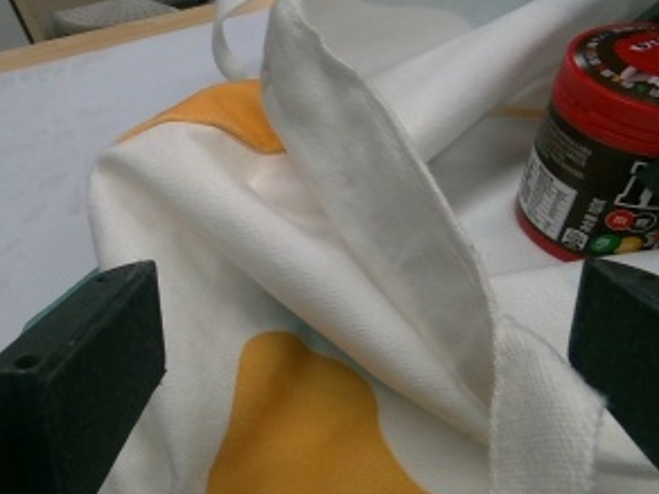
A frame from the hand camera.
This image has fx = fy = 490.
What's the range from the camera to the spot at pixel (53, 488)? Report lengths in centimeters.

6.3 cm

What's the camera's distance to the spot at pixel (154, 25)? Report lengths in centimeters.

43.7 cm

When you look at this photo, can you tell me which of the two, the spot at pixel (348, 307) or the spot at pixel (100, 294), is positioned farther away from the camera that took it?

The spot at pixel (348, 307)

